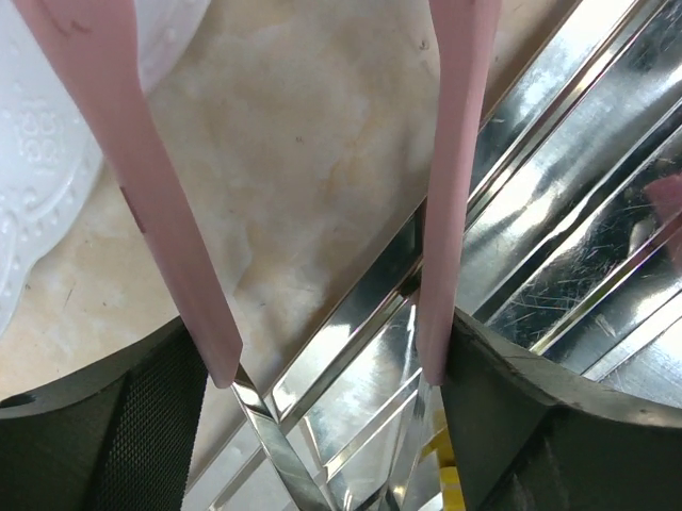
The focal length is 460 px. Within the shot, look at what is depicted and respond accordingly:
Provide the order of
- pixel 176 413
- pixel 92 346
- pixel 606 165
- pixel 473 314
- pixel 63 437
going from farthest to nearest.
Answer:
pixel 92 346
pixel 473 314
pixel 606 165
pixel 176 413
pixel 63 437

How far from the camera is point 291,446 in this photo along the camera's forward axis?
181 mm

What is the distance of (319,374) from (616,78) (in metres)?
0.126

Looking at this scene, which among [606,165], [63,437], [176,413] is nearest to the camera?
[63,437]

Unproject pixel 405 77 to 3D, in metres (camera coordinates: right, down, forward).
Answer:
(0.017, -0.048, 0.125)

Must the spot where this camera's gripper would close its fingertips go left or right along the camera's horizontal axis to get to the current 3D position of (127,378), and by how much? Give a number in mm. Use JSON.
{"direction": "left", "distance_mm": 34}

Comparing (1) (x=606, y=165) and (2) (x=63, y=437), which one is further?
(1) (x=606, y=165)

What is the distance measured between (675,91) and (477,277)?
7.0 centimetres

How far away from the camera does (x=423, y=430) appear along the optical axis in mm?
174

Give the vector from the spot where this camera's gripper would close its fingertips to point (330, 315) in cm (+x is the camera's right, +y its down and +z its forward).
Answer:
(0.3, 0.1, 0.4)

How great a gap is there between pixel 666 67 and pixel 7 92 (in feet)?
0.584

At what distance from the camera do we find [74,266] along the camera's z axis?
0.519 ft

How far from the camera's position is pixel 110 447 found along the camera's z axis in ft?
0.244

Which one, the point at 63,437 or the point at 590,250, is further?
the point at 590,250

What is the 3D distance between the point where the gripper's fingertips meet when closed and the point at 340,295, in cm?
0.9

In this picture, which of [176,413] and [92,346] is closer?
[176,413]

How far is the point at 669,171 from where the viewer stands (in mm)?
128

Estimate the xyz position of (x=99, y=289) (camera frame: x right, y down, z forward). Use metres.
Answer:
(-0.087, 0.012, 0.161)

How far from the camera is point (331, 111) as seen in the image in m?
0.130

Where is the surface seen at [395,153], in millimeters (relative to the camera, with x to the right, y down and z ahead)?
(16, -29, 133)

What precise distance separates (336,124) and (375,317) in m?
0.063

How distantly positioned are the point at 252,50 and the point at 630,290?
13.3 centimetres

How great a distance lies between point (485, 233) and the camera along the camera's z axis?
0.458ft

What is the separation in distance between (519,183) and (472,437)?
7.0cm

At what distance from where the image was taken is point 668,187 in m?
0.130

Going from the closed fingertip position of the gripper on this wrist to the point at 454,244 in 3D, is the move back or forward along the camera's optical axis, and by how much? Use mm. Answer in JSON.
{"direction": "back", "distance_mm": 35}

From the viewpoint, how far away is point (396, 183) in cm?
13.7
